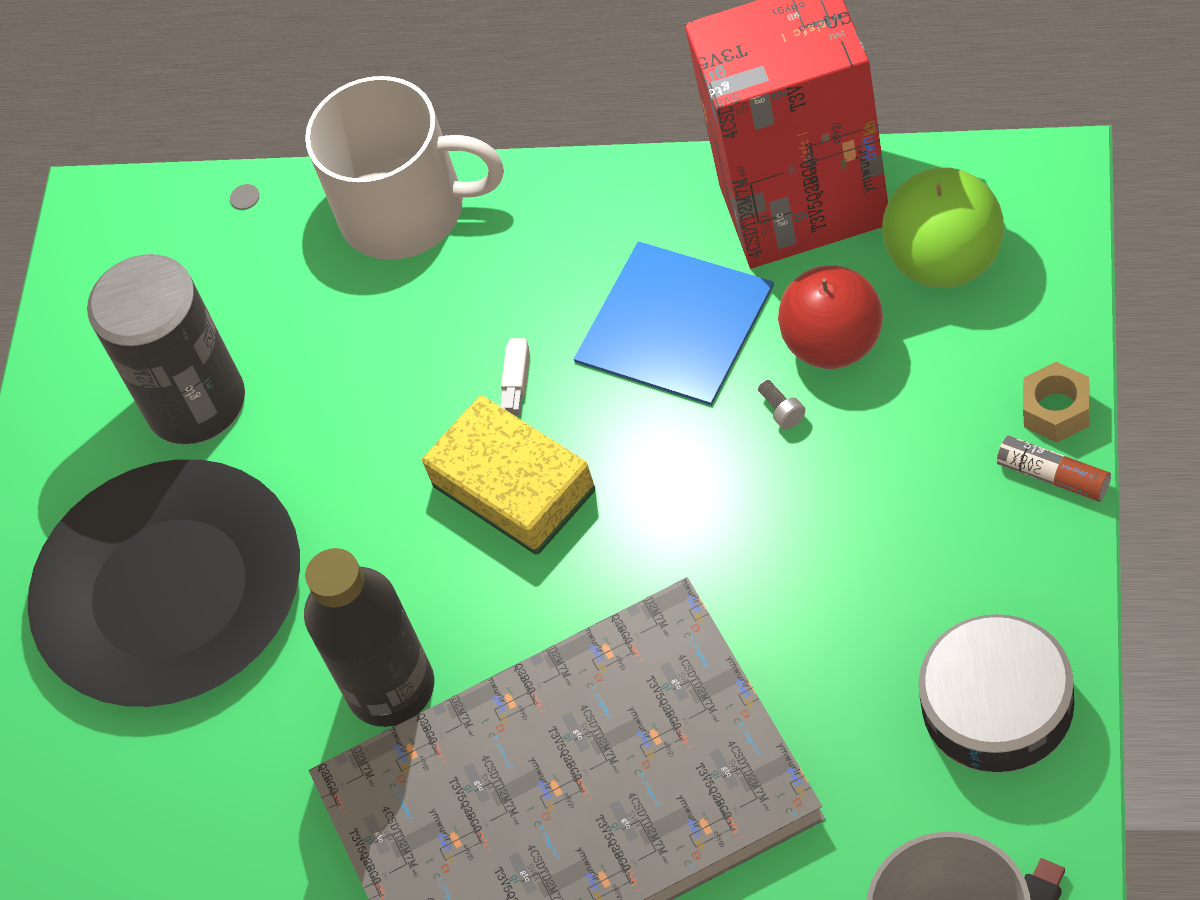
As the crow flies, the plug at column 515, row 375 to the bottle at column 366, row 639 is 0.25 m.
Seen from the camera, the mug at column 380, row 144 lies at a depth of 1.83 m.
The depth of the can at column 996, row 693 is 1.54 m.
The distance between the lens and the plug at column 515, row 375 is 1.73 m.
The distance of the mug at column 380, row 144 from the can at column 996, row 693 is about 0.58 m.
The point at column 632, row 351 lies at roughly 1.73 m from the camera.
As far as I can tell, the bottle at column 366, row 639 is 1.55 m from the camera.
